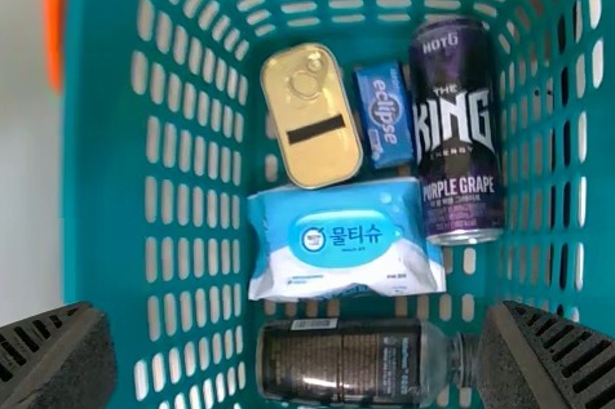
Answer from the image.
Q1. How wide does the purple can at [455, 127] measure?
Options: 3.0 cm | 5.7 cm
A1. 5.7 cm

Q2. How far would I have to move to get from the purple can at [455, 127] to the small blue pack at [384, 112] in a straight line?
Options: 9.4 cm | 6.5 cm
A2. 6.5 cm

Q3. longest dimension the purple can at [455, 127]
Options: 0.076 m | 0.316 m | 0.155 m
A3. 0.155 m

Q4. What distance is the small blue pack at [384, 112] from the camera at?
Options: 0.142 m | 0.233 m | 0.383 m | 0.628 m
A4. 0.383 m

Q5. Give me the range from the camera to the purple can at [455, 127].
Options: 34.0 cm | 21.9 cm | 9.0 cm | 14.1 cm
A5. 34.0 cm

